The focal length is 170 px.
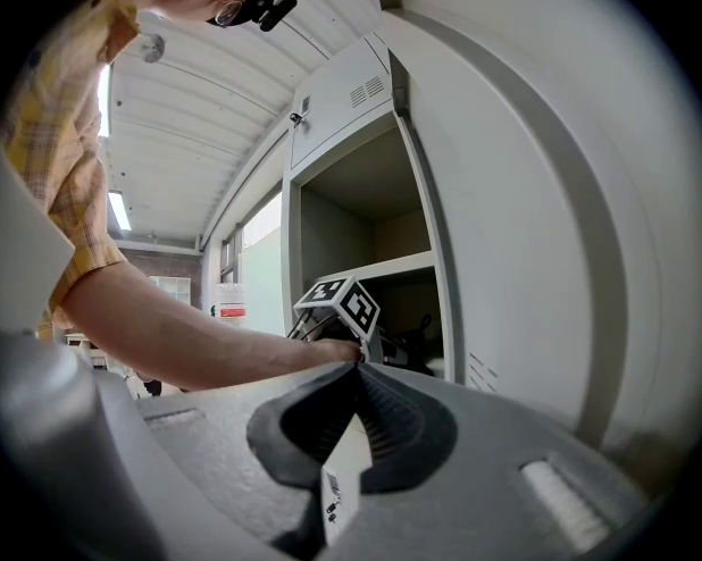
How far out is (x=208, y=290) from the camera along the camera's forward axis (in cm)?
283.9

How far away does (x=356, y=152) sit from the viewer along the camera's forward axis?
265 mm

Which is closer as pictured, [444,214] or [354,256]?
[444,214]

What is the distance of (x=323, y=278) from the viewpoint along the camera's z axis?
325 mm

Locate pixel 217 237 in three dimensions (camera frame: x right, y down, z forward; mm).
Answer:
(-2759, -879, 2982)

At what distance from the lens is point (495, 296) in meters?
0.086

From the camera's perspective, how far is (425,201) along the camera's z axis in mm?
161

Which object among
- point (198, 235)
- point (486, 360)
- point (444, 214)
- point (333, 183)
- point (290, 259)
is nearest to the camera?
point (486, 360)

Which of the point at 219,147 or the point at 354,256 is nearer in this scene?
the point at 354,256

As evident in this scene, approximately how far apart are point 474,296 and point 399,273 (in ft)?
0.436

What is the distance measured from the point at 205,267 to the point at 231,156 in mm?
2581

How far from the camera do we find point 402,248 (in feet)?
1.950

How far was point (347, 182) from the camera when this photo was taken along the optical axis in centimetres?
35.8

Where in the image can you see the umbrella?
(416,340)

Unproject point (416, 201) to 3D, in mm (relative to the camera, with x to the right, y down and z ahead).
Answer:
(204, -248, 491)

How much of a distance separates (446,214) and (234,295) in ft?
4.647

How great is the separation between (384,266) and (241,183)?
2.485 metres

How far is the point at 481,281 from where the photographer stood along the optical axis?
0.341 ft
